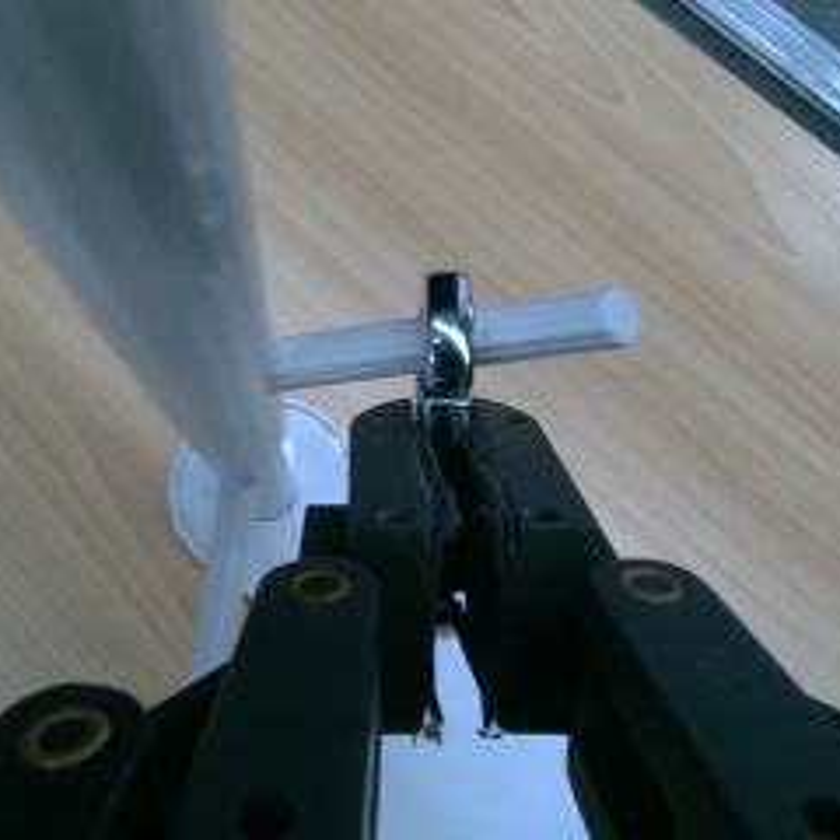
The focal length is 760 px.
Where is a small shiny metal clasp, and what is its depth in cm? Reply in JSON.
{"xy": [442, 383], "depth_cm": 10.4}
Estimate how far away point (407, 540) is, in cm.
7.8
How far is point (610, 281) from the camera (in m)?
0.271
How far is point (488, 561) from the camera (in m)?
0.083
